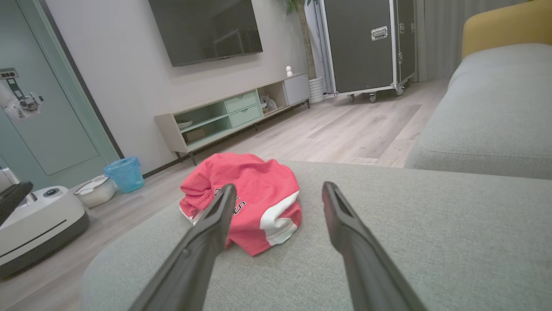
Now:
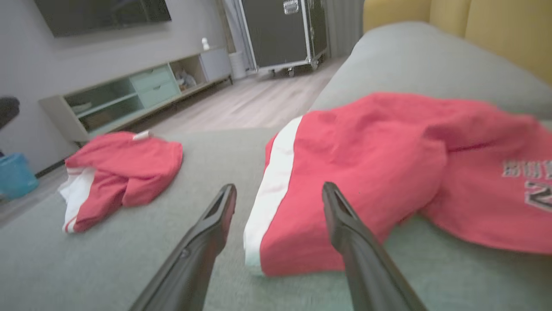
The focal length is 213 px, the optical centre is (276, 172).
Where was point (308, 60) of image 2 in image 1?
[394, 86]
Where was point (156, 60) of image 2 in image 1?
[246, 86]
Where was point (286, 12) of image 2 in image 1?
[373, 38]
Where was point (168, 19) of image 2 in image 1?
[260, 50]
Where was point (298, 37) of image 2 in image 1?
[384, 63]
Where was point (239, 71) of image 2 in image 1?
[318, 95]
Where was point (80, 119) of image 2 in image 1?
[182, 134]
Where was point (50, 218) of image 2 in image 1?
[176, 233]
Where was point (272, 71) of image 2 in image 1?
[352, 95]
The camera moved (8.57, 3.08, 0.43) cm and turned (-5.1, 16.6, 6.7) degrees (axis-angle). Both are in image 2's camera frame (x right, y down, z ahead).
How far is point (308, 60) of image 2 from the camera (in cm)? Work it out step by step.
Same point in image 1: (394, 86)
Lens distortion: small
Without the rotation = (394, 86) rotated by (5.1, -16.6, -6.7) degrees = (315, 64)
Shift in x = 315 - 308 = 7 px, too small to triangulate
Depth by eye ~ 237.2 cm
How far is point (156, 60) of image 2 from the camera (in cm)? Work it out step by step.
Same point in image 1: (246, 86)
Lens distortion: small
Without the rotation = (246, 86) rotated by (5.1, -16.6, -6.7) degrees = (163, 62)
Shift in x = 163 - 156 = 7 px, too small to triangulate
Depth by eye ~ 232.6 cm
